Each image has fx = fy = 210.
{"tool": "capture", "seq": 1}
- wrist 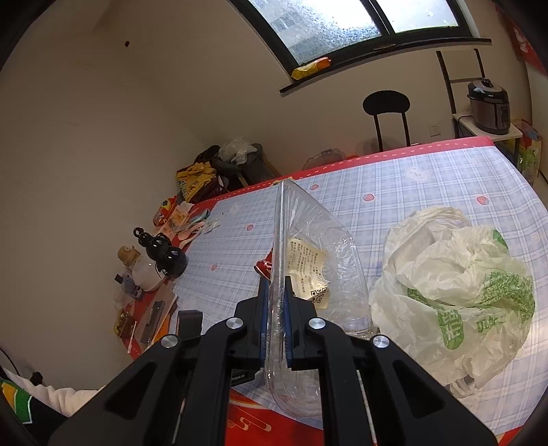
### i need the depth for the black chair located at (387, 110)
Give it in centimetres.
The estimated depth of the black chair located at (387, 110) from the camera is 77 centimetres.

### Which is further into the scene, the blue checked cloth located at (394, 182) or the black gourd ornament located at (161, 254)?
Comparing the blue checked cloth located at (394, 182) with the black gourd ornament located at (161, 254), the object at greater depth is the black gourd ornament.

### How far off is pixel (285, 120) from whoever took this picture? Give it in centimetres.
Seen from the camera, pixel (285, 120) lies at a depth of 125 centimetres.

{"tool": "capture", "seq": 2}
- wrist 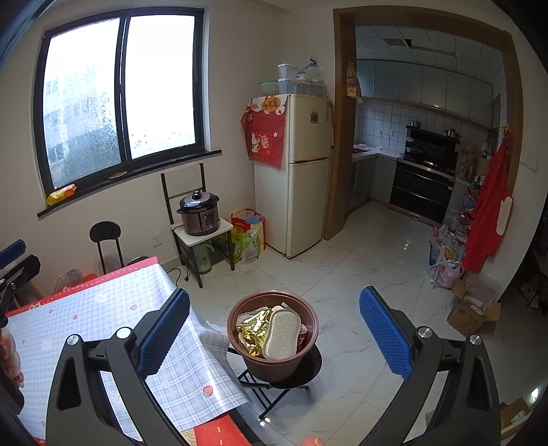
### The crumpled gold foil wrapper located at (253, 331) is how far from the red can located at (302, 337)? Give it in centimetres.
The 3D distance between the red can located at (302, 337) and the crumpled gold foil wrapper located at (253, 331) comes to 15 centimetres.

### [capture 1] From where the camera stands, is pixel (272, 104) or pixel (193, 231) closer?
Comparing pixel (272, 104) with pixel (193, 231), the nearer to the camera is pixel (193, 231).

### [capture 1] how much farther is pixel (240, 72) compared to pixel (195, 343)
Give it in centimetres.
Relative to pixel (195, 343), pixel (240, 72) is further back by 100 centimetres.

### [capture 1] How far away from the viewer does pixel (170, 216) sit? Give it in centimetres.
Pixel (170, 216) appears at a camera distance of 96 centimetres.

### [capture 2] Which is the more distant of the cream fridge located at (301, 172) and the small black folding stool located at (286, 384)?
Between the cream fridge located at (301, 172) and the small black folding stool located at (286, 384), the one lying at greater depth is the cream fridge.

